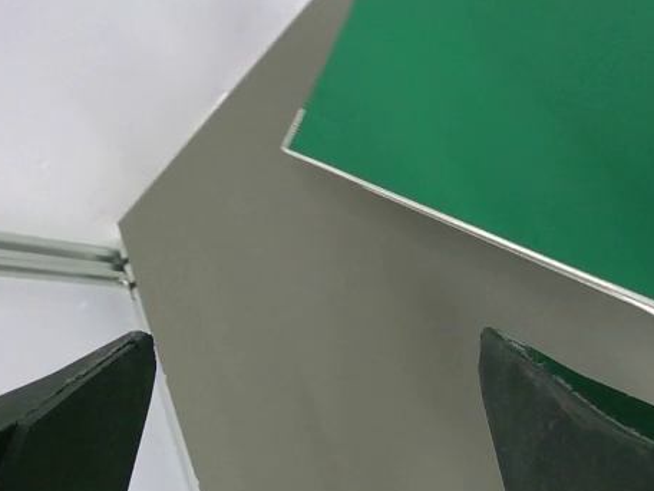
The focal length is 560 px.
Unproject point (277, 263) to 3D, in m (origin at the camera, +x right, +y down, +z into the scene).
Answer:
(-0.038, 0.014, 0.423)

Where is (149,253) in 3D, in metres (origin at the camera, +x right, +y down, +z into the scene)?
(-0.167, 0.008, 0.523)

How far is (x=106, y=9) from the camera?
381 millimetres

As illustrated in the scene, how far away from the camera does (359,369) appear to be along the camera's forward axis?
36.6cm

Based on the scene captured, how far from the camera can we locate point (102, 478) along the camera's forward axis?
111mm

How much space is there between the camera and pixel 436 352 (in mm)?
335

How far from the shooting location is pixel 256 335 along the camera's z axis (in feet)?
1.398

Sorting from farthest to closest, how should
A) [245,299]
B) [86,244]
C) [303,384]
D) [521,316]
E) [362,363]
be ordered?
[86,244] → [245,299] → [303,384] → [362,363] → [521,316]

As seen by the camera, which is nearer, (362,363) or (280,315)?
(362,363)

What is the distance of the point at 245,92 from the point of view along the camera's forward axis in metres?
0.473

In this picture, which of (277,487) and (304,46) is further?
(304,46)

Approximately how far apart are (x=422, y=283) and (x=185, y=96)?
0.261 metres

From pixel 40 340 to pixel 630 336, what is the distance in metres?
0.462

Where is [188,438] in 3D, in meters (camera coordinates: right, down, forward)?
(-0.115, 0.161, 0.455)

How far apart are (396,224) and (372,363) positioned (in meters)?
0.091

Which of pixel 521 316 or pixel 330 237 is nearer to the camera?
pixel 521 316

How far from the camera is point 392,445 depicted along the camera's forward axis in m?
0.343

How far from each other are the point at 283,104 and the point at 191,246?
0.146 metres

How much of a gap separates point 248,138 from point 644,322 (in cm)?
31.5

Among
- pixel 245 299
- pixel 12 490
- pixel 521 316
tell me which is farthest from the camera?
pixel 245 299

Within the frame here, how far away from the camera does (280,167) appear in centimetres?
43.6

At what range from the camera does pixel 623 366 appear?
27.5 cm

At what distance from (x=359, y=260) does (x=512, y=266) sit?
0.103 metres
